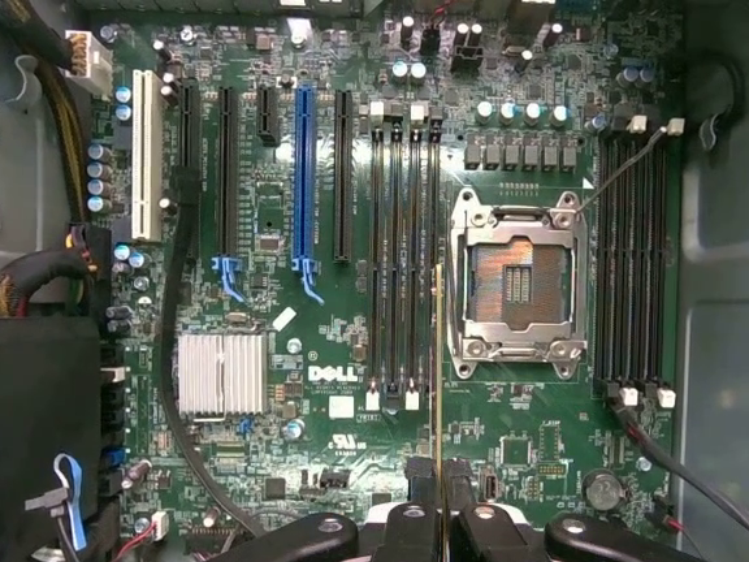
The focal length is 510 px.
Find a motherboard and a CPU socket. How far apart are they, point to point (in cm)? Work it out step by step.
Motherboard: pixel (410, 285), depth ≈ 27.8 cm
CPU socket: pixel (516, 276), depth ≈ 28.0 cm
Offset in the image plane ≈ 5.9 cm
Depth offset = 28.0 - 27.8 = 0.2 cm
Straight-line distance = √(offset in the image plane² + depth offset²) = √(5.9² + 0.2²) = 5.9 cm
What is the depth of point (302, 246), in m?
0.27
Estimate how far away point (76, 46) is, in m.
0.25
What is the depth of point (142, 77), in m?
0.26
